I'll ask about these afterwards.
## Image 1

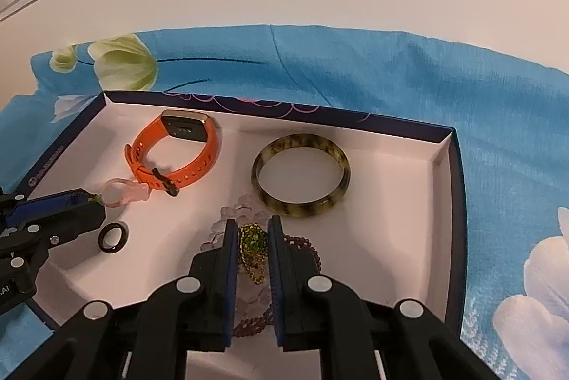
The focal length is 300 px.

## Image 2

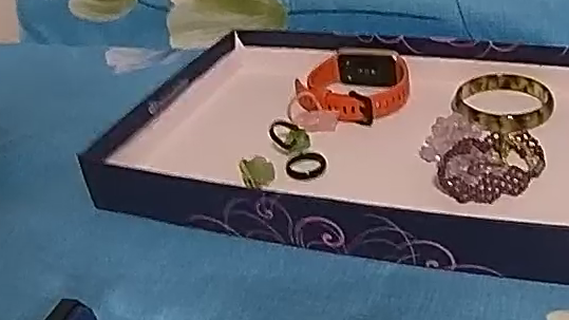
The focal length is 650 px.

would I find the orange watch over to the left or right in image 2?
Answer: right
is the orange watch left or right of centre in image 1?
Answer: left
